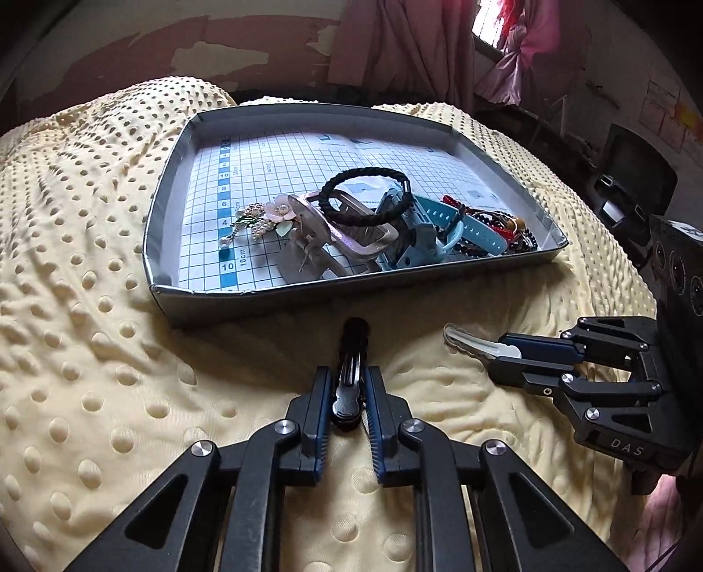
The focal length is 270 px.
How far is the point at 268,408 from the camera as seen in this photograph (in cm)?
10.2

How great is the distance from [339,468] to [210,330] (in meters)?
0.084

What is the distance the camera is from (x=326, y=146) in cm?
24.3

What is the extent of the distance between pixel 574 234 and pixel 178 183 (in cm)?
44.9

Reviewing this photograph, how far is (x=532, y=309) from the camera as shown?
16.6 cm

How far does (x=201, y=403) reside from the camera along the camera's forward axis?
0.092 meters

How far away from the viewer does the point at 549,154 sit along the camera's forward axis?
88.4 centimetres

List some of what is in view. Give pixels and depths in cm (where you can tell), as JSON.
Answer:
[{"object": "floral pearl brooch", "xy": [268, 216], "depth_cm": 15.5}, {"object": "yellow blanket", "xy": [110, 352]}, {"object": "black braided hair tie", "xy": [365, 194]}, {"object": "black hair clip", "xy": [352, 352], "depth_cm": 12.2}, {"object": "tray", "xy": [308, 299], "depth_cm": 12.6}]

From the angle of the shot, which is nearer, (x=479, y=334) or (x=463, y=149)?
(x=479, y=334)

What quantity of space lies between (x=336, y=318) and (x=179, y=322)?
0.257ft

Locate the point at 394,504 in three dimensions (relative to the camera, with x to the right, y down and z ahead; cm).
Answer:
(1.7, 7.3, 8.0)

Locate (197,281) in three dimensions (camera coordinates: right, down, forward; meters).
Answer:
(-0.085, -0.015, 0.137)

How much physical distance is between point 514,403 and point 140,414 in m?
0.175

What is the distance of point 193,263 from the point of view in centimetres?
14.3

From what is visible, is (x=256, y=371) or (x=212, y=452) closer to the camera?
(x=212, y=452)

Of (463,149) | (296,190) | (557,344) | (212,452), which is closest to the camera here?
(212,452)

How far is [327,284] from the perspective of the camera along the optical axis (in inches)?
4.62

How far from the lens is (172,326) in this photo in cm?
11.2
